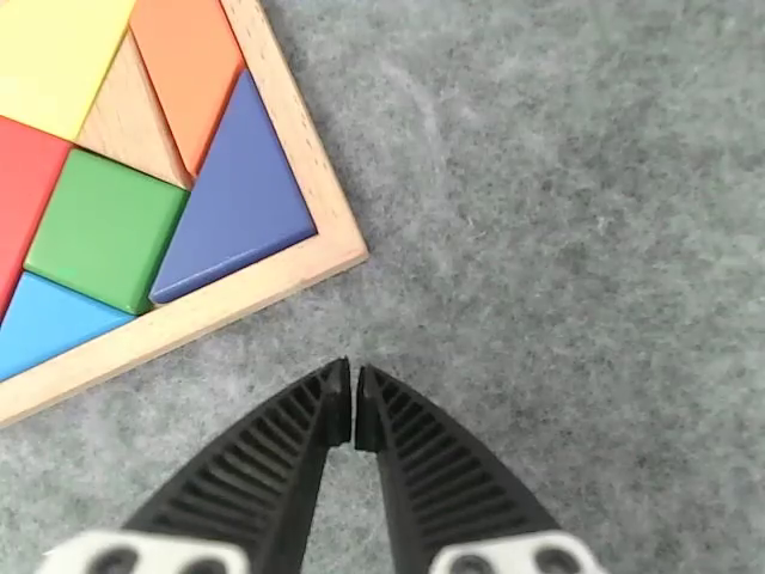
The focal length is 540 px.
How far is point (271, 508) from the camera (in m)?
0.08
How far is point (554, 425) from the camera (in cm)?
13.1
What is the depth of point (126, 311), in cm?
13.8
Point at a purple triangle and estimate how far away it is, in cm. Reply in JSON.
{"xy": [237, 201], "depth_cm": 13.8}
